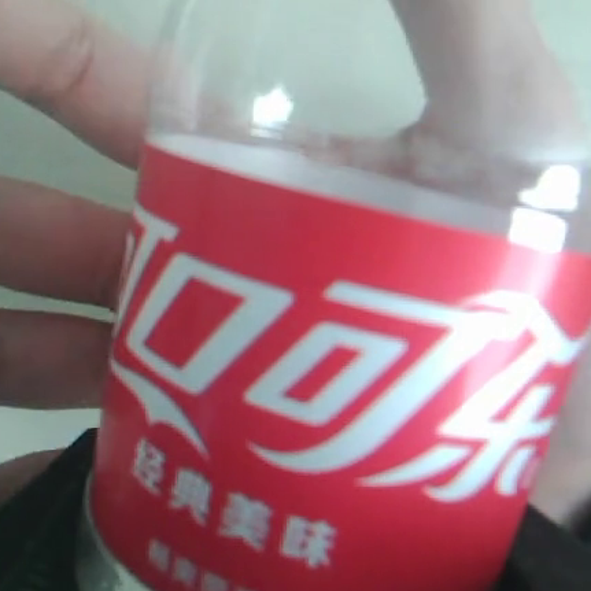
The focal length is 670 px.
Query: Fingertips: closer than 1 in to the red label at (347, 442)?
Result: No.
